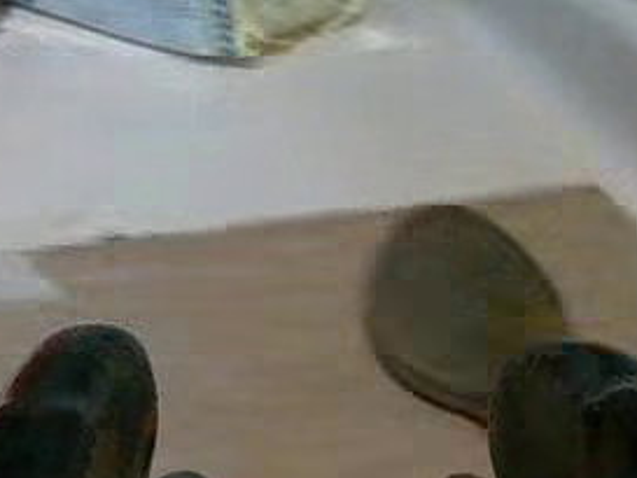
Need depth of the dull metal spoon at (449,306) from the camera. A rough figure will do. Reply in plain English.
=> The dull metal spoon at (449,306) has a depth from the camera of 8 inches.
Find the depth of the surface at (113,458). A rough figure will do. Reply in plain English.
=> The image puts the surface at (113,458) at a depth of 3 inches.
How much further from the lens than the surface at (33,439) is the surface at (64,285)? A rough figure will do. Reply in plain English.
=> The front-to-back separation from the surface at (33,439) back to the surface at (64,285) is 6 inches.
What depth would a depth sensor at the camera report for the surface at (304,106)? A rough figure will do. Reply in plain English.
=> Measured from the camera, the surface at (304,106) is 12 inches away.
